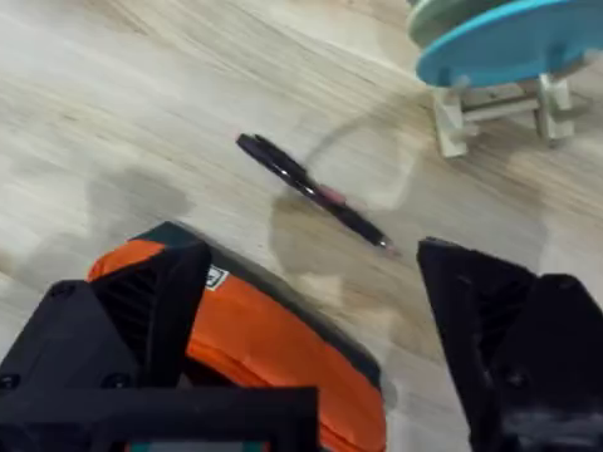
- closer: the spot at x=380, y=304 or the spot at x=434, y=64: the spot at x=434, y=64
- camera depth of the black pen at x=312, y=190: 334 mm
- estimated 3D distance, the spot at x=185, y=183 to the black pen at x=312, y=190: 100 mm
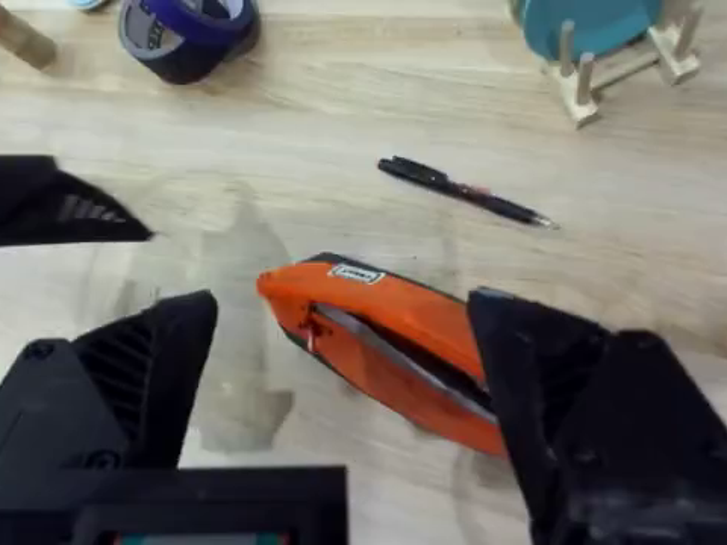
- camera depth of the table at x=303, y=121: 481 mm
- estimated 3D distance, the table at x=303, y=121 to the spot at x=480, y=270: 202 mm
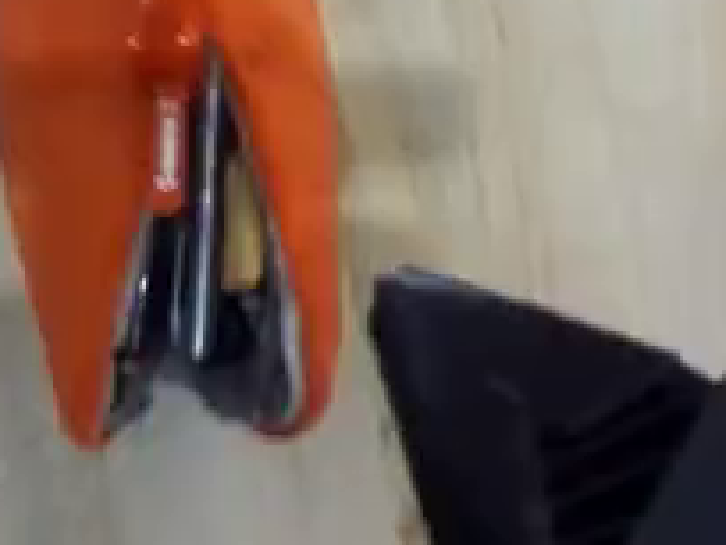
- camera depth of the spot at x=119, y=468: 425 mm
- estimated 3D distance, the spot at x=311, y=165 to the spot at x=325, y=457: 142 mm
